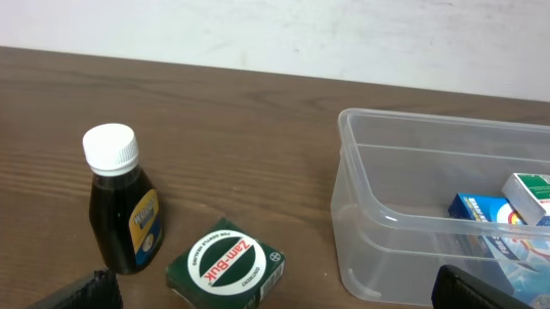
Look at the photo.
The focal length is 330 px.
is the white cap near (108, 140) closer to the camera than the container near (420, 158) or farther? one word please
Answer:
Closer
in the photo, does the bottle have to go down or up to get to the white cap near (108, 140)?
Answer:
Up
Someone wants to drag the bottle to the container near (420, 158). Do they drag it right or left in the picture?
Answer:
Right
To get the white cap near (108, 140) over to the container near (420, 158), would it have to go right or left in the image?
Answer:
Right
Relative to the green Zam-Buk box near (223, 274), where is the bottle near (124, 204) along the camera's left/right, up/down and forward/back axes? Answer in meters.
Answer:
Left: 0.062 meters, up: 0.051 meters, back: 0.016 meters
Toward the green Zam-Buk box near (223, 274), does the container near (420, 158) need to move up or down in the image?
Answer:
Down
